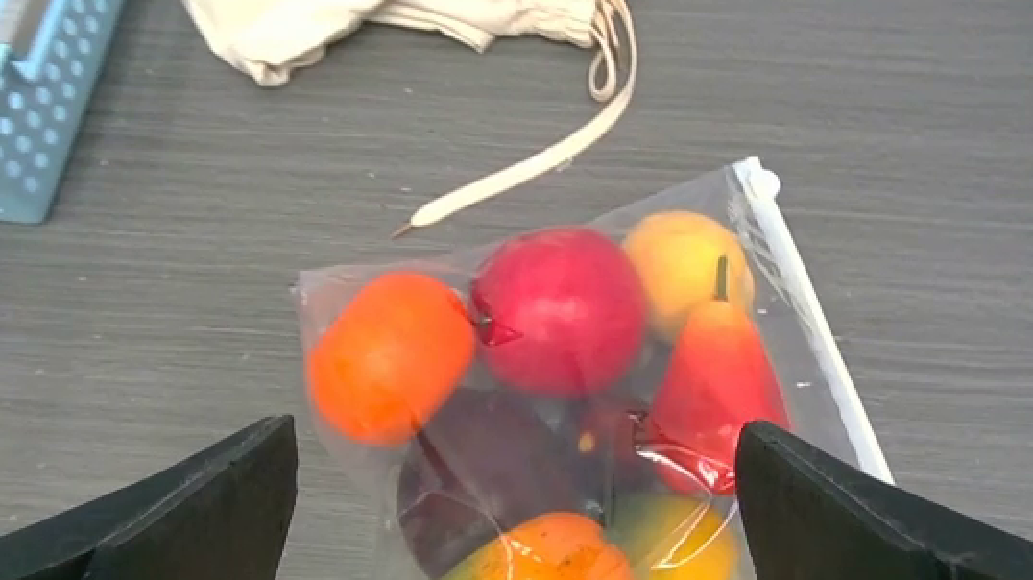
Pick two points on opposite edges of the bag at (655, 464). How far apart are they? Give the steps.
Actual size: about 24.7 cm
Endpoints: (379, 536), (863, 411)
Apparent size = sqrt((863 - 379)^2 + (536 - 411)^2) = 500 px
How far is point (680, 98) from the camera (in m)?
0.43
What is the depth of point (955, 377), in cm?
38.3
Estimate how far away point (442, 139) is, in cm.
42.5
